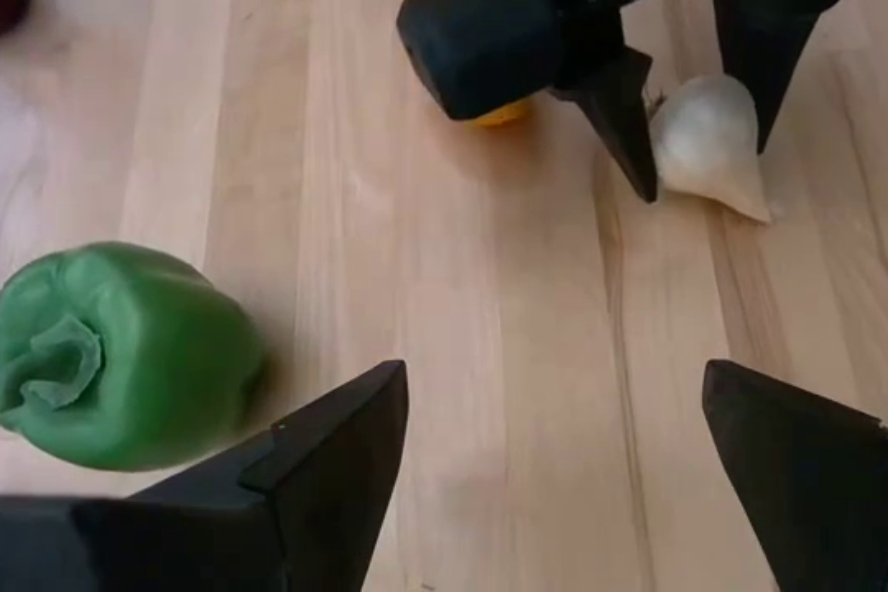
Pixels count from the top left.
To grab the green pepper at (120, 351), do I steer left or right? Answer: left
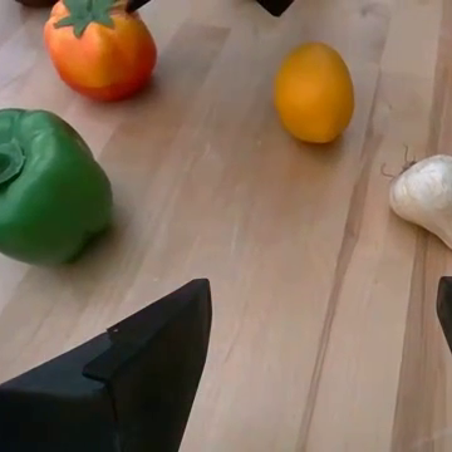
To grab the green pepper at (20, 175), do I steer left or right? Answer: left
